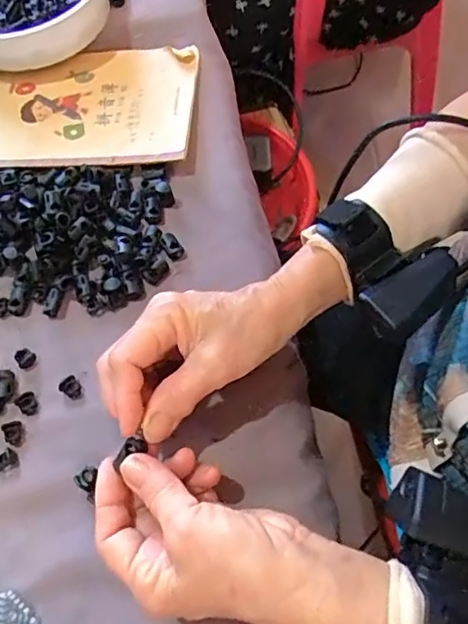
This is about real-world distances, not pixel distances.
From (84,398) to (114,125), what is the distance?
24.1 centimetres

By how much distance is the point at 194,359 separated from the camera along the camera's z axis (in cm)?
30.1

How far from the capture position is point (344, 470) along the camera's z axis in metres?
0.77

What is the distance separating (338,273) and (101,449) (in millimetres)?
185

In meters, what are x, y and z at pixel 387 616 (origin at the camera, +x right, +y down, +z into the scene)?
(0.065, 0.129, 0.239)

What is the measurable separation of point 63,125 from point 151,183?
0.11 metres

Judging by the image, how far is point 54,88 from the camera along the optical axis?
0.48 meters

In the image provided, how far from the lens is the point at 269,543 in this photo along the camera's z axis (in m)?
0.25

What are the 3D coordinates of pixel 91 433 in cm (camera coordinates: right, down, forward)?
(-9.2, 7.8, 34.7)

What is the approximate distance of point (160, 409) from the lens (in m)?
0.30

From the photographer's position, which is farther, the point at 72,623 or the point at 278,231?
the point at 278,231

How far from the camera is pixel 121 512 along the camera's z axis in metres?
0.29

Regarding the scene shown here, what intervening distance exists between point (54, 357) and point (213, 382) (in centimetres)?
13.7

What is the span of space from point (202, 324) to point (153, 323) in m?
0.03

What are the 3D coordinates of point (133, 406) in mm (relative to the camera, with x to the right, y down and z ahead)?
(-55, 51, 292)

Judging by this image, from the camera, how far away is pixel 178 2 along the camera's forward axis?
523mm

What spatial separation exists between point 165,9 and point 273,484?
456 millimetres

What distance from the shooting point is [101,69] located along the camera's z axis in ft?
1.61

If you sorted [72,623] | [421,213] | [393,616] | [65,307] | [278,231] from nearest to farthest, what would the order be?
[393,616] < [72,623] < [421,213] < [65,307] < [278,231]

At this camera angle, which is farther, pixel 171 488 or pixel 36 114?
pixel 36 114

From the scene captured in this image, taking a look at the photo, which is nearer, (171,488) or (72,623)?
(171,488)

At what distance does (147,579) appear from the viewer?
0.866 ft

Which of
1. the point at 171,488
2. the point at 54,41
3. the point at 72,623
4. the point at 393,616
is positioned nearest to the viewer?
the point at 393,616
